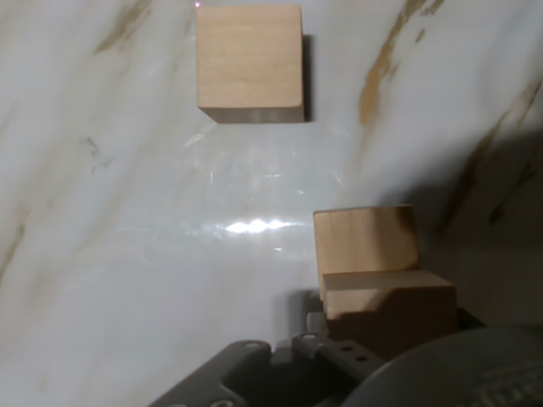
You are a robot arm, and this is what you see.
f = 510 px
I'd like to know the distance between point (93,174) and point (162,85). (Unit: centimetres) Around 6.5 cm.
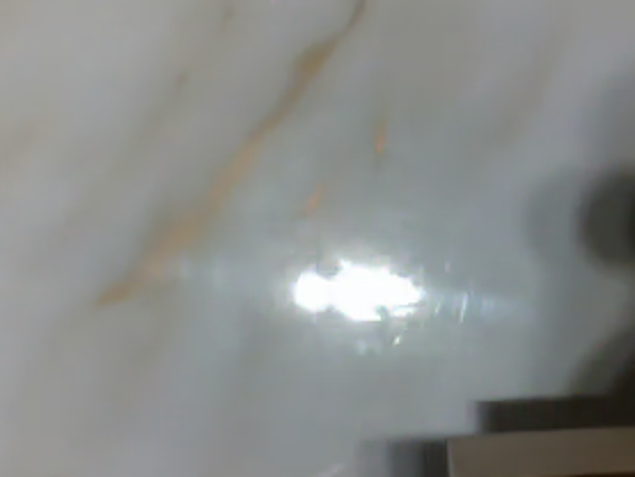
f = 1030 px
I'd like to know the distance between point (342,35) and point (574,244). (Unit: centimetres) Around 8.5 cm.
